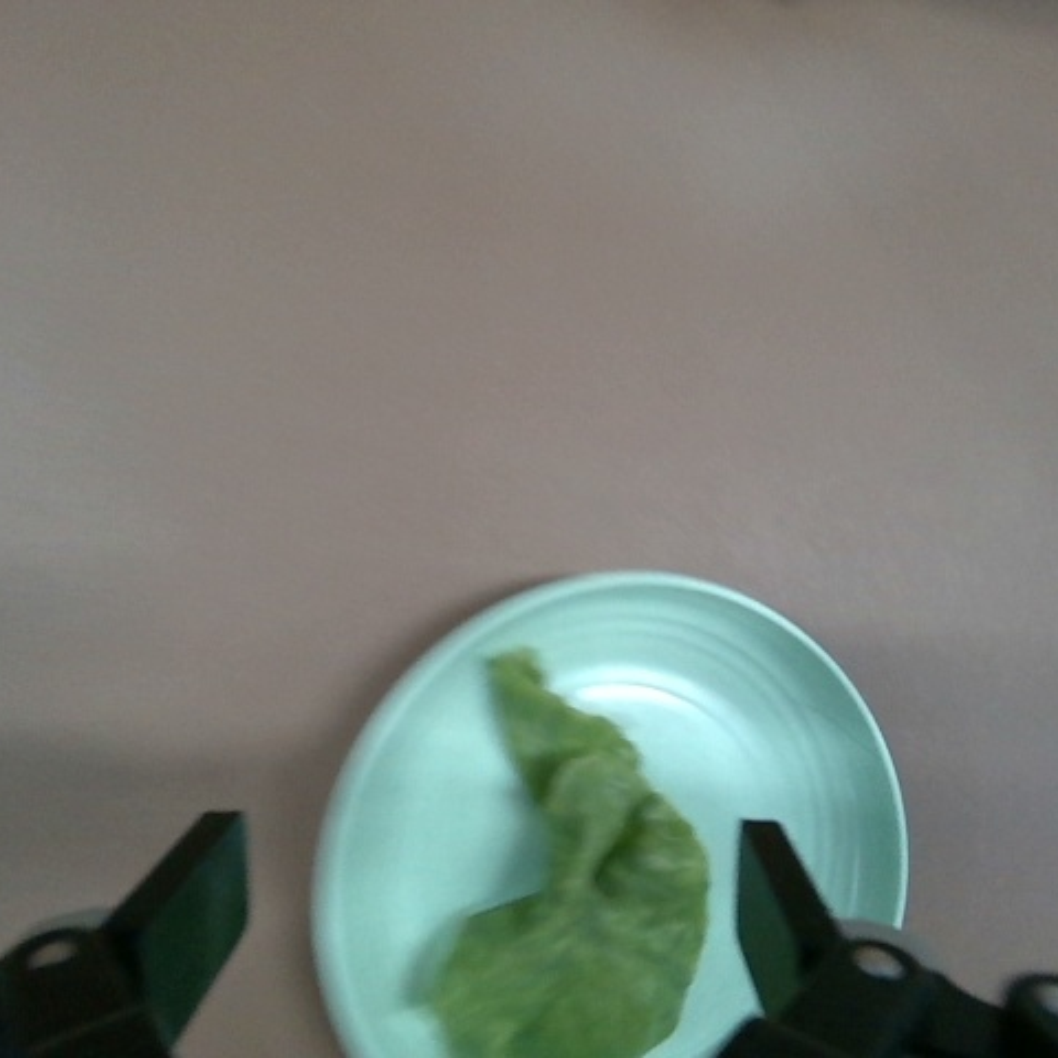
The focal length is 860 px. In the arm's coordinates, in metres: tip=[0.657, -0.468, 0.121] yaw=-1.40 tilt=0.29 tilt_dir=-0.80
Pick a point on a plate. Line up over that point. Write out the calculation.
Plate: pixel (748, 726)
Spot straight below the gripper: (433, 762)
Offset right in the image ~ 0.111 m
Offset up in the image ~ 0.005 m
Image right, in the arm's axes = (cos(yaw), sin(yaw)) = (cos(-1.40), sin(-1.40)) = (0.170, -0.985)
Image up, in the arm's axes = (-sin(yaw), cos(yaw)) = (0.985, 0.170)
Move = offset right * image right + offset up * image up = 0.111 * (0.170, -0.985) + 0.005 * (0.985, 0.170) = (0.024, -0.108) m
New position = tip + move = (0.657, -0.468) + (0.024, -0.108) = (0.681, -0.576) m
Distance to move = sqrt(0.024**2 + (-0.108)**2) = 0.111 m
Already lined up (within 0.02 m)? 0.111 >= 0.02, so no
